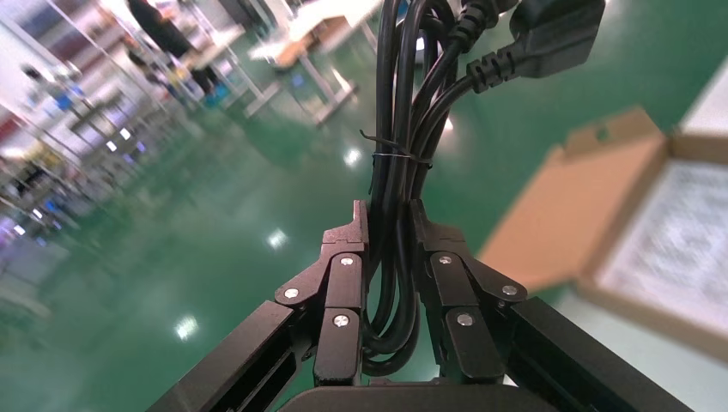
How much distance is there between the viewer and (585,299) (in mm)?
431

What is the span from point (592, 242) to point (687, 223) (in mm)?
106

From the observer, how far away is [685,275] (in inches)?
15.86

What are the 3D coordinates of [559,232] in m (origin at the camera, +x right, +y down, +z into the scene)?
(0.264, 0.029, 0.506)

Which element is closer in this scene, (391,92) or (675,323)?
(391,92)

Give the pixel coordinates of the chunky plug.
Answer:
(550, 31)

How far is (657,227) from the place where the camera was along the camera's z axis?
443 millimetres

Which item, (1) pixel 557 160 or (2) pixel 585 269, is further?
(1) pixel 557 160

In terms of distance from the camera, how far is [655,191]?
1.537ft

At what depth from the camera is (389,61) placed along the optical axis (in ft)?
0.479

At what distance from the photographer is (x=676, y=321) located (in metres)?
0.359

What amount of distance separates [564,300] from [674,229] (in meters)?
0.150

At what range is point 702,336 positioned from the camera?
346 millimetres

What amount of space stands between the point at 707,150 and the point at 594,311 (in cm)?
24.0

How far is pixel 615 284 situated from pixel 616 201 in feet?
0.330

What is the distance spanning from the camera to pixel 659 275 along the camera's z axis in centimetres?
41.3

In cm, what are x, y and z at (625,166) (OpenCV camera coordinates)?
(33.2, -5.6, 47.3)

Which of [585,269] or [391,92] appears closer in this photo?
[391,92]
